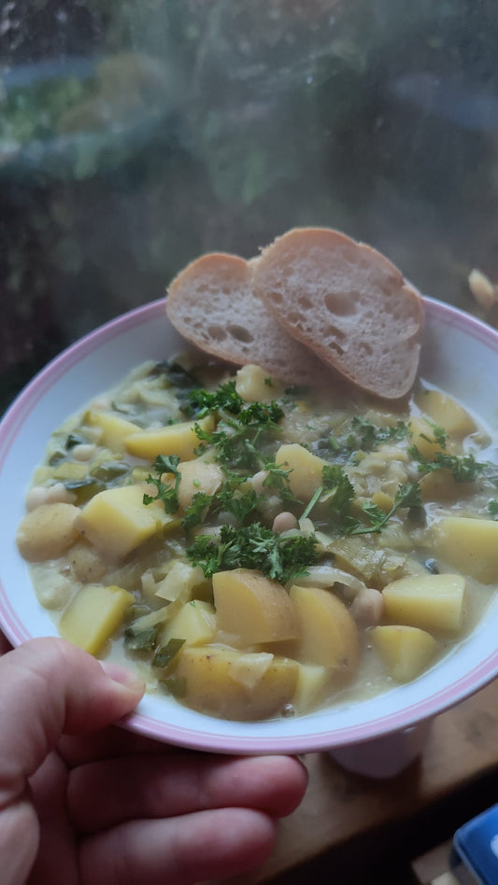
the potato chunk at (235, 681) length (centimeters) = 3.8
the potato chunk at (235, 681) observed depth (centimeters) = 35.4
